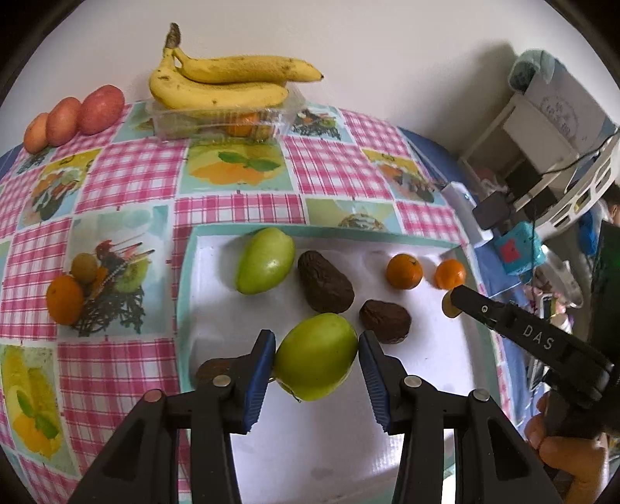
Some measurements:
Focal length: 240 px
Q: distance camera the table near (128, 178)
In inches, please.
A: ~6.9 in
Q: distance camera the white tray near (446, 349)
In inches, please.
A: ~8.5 in
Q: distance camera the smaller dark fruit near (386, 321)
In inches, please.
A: ~7.0 in
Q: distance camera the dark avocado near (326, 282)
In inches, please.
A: ~6.7 in
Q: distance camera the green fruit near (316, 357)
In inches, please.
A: ~4.0 in
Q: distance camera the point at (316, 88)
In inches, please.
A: ~12.9 in
